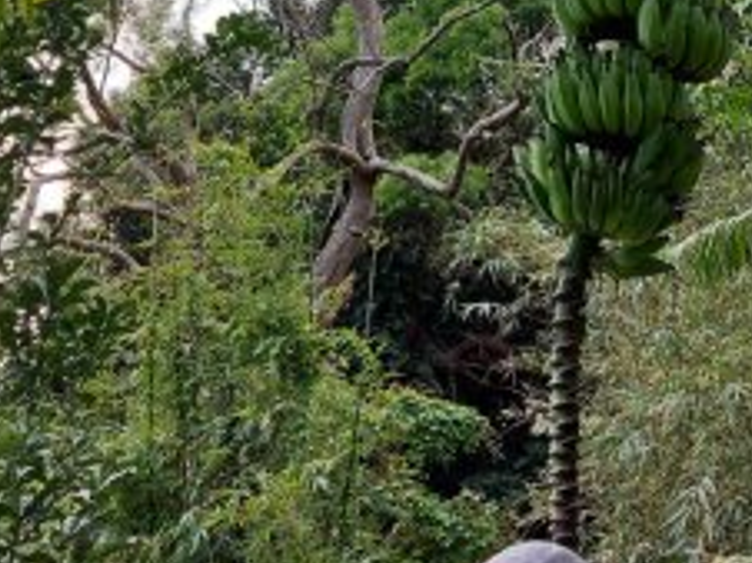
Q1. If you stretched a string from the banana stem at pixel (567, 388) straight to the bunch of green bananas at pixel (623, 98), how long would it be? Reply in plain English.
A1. The distance is about 0.33 m.

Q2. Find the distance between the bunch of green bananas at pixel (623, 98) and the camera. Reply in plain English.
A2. It's about 2.05 m away.

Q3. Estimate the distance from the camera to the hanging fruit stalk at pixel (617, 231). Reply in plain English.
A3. Approximately 2.04 m.

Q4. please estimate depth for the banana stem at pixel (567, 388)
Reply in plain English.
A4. I'd say 1.92 m.

